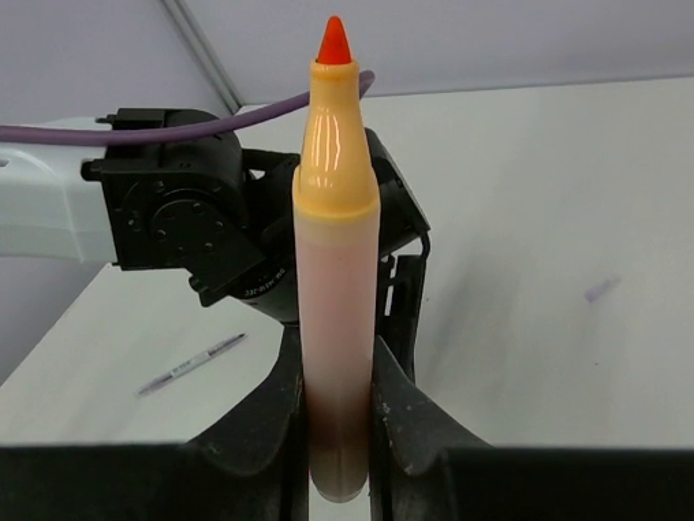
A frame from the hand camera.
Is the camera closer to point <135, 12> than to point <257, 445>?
no
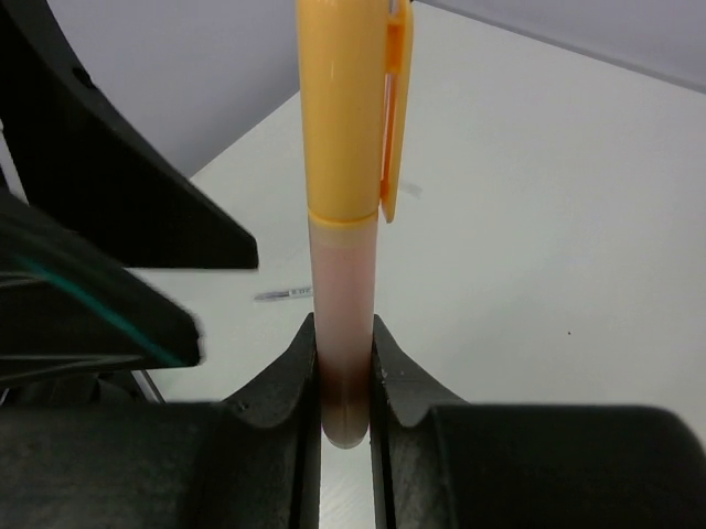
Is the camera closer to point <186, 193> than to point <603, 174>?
yes
